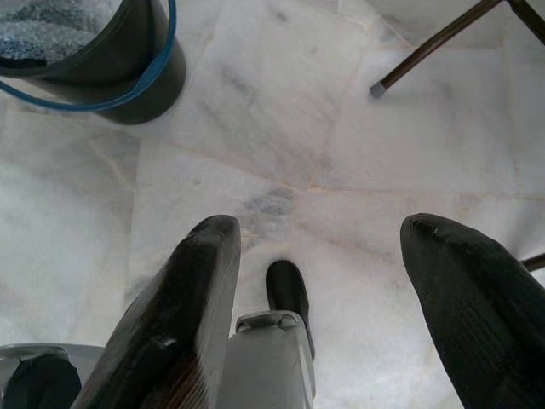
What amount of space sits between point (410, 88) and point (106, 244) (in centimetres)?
65.7

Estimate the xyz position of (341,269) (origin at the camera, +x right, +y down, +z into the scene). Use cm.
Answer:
(12.5, 12.5, 63.3)

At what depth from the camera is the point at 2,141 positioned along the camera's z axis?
0.713m

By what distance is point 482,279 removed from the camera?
6.4cm

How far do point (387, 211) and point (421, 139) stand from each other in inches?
5.94

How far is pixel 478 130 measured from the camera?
25.16 inches

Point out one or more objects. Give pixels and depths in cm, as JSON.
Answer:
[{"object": "table leg", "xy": [427, 47], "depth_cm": 58.1}]

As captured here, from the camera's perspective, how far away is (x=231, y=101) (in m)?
0.681

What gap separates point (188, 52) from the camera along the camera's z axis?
0.700 metres

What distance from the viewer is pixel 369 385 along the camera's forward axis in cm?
60.9

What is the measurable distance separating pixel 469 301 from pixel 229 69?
0.697 m

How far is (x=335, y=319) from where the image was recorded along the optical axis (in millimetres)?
626

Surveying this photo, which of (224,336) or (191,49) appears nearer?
(224,336)

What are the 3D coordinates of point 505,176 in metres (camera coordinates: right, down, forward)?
(0.424, -0.045, 0.629)

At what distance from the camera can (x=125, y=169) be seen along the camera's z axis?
67.9cm

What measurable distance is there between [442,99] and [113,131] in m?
0.643

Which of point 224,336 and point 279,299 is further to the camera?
point 279,299
